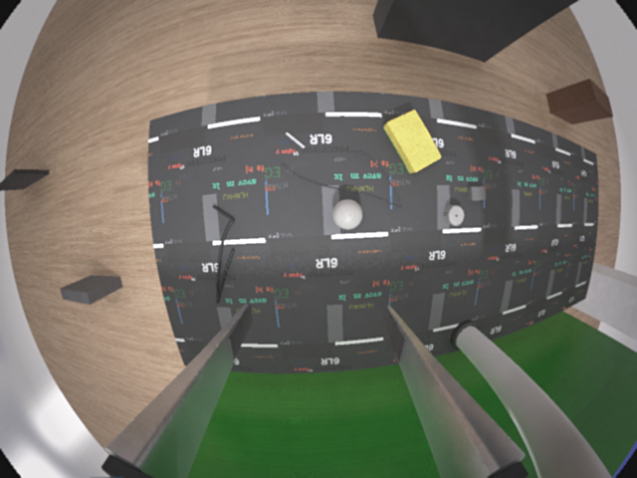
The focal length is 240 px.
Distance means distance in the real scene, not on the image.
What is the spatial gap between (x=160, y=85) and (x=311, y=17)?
108.8 cm

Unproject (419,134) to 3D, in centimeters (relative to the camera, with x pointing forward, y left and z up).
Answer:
(41.6, -20.4, 21.0)

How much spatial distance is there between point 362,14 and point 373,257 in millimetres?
1654

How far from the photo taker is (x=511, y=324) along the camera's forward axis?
1.781 ft

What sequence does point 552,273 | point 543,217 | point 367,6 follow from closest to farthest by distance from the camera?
point 543,217 < point 552,273 < point 367,6

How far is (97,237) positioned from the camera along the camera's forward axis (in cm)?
124.9

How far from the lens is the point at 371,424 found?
45.6 centimetres

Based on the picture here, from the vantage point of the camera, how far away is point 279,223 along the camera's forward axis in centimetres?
47.5

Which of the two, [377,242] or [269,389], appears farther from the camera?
[269,389]

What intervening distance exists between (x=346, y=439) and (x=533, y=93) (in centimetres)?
258.8

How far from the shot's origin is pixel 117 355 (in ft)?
4.652

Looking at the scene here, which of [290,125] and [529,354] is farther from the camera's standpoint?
[529,354]

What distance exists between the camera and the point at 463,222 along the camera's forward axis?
485 millimetres

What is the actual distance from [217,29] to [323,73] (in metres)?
0.850

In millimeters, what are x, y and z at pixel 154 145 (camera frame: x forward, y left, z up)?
(436, 387, 220)

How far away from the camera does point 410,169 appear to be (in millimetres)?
444

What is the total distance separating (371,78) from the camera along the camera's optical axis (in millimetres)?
1151
